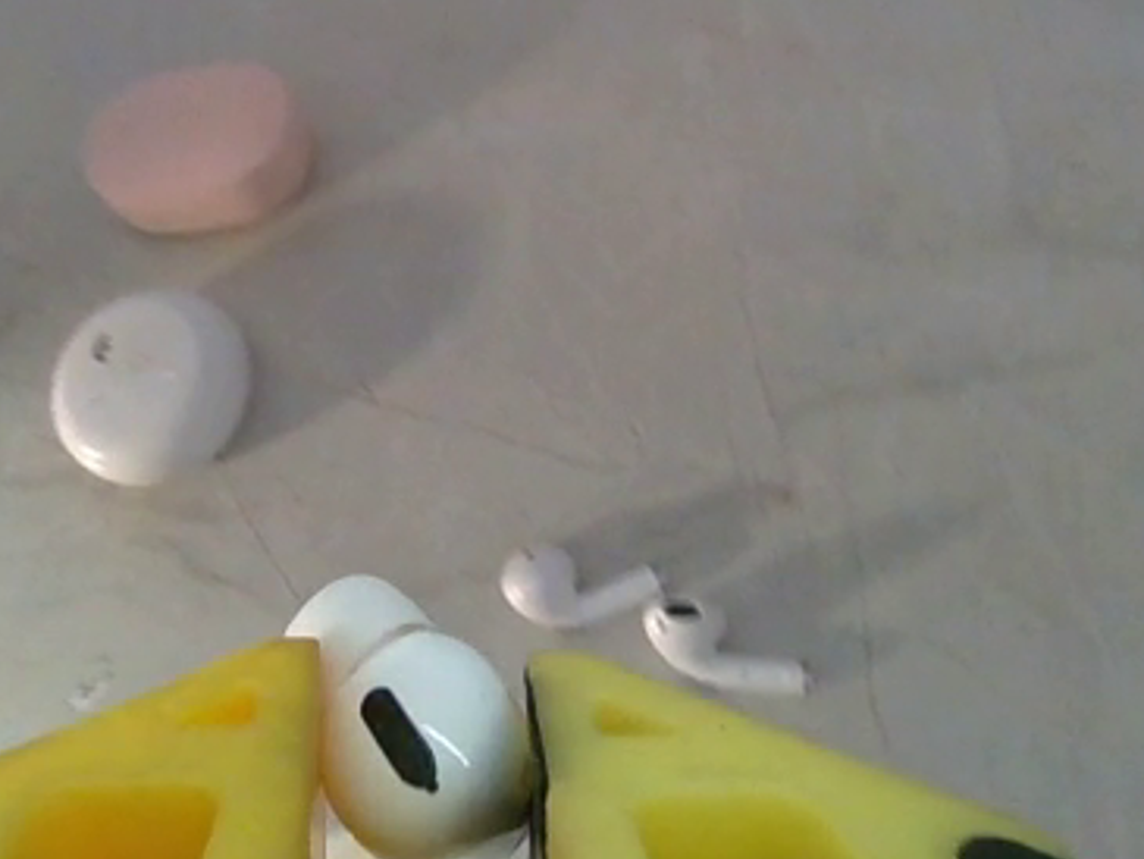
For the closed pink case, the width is 2.4 inches.
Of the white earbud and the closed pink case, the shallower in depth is the white earbud.
